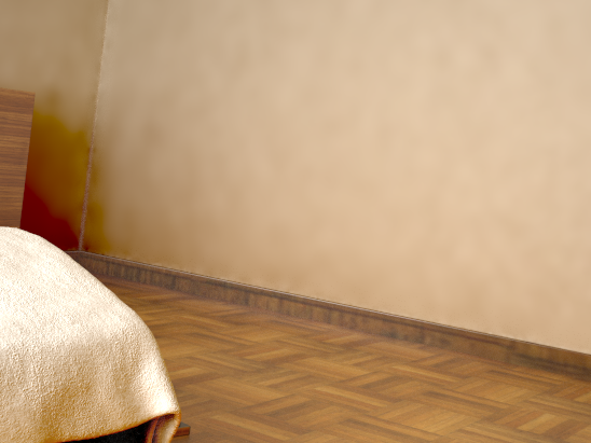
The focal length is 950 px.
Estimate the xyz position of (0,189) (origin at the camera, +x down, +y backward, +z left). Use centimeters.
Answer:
(-15, -423, 129)

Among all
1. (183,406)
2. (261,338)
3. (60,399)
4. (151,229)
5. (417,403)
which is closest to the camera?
(60,399)

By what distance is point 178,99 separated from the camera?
192 inches

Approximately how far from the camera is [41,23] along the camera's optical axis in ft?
15.8

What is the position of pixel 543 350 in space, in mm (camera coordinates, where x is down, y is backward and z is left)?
(501, -3791, -968)

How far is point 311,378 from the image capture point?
10.8 feet

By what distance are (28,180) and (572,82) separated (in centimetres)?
275

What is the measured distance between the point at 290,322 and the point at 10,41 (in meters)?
1.97

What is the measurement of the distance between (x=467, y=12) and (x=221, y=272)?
1739mm

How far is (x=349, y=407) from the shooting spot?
117 inches

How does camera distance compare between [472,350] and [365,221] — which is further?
[365,221]

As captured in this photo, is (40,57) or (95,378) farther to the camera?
(40,57)

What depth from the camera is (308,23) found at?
441cm

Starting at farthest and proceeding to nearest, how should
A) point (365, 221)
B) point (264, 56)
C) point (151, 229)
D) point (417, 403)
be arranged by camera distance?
point (151, 229), point (264, 56), point (365, 221), point (417, 403)

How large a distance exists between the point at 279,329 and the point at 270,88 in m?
1.17

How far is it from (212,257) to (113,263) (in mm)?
668

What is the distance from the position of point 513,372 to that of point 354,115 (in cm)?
132

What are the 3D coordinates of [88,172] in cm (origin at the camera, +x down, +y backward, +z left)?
(-27, -523, 112)

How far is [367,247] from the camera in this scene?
424 centimetres

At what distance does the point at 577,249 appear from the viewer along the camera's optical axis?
3.71 m

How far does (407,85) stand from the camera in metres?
4.12

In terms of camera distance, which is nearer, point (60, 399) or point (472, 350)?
point (60, 399)

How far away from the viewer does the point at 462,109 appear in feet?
13.0
